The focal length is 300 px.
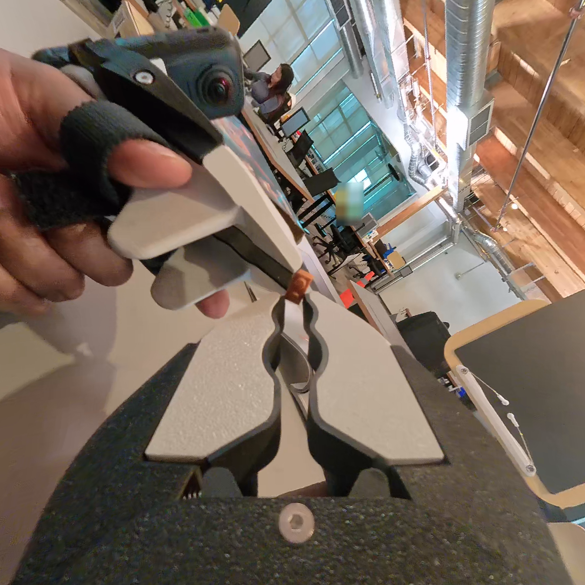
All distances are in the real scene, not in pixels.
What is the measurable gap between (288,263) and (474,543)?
0.10 meters

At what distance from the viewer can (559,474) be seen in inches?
19.24

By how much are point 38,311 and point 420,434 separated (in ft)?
0.56

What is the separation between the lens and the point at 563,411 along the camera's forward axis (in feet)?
1.72

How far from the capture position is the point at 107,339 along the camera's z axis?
192 millimetres

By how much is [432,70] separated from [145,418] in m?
6.85

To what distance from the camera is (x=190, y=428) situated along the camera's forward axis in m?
0.07

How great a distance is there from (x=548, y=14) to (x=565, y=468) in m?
4.41

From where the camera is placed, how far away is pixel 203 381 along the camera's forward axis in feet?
0.26

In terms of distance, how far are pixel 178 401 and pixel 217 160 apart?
0.299 ft

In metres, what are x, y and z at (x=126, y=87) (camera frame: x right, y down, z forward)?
(-0.064, -0.077, 0.122)

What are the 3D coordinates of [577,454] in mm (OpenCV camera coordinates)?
(495, 285, 494)

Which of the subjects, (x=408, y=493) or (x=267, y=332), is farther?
(x=267, y=332)

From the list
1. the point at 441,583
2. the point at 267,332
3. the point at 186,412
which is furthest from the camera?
the point at 267,332

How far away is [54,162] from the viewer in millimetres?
130

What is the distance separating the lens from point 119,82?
123 mm

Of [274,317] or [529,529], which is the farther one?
[274,317]

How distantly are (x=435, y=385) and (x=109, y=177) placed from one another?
5.18 inches

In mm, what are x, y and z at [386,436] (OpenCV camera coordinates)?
(21, 33, 65)

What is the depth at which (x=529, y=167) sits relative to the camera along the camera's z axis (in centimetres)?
468.8

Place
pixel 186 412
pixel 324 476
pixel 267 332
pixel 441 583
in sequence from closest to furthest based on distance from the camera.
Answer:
pixel 441 583, pixel 186 412, pixel 267 332, pixel 324 476

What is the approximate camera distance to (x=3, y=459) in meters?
0.12

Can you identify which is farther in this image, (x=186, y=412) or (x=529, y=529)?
(x=186, y=412)
